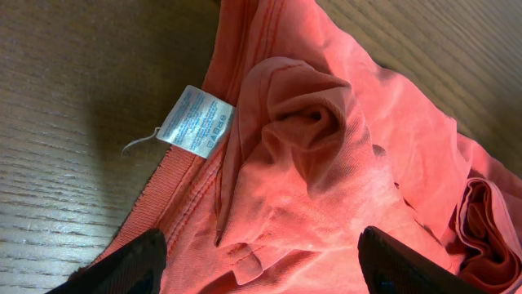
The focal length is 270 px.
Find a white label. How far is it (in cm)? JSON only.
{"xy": [198, 122], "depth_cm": 13.8}
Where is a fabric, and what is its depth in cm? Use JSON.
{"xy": [343, 158], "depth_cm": 13.1}
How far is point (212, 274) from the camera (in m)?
0.151
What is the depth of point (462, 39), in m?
0.239
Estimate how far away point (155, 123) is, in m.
0.140
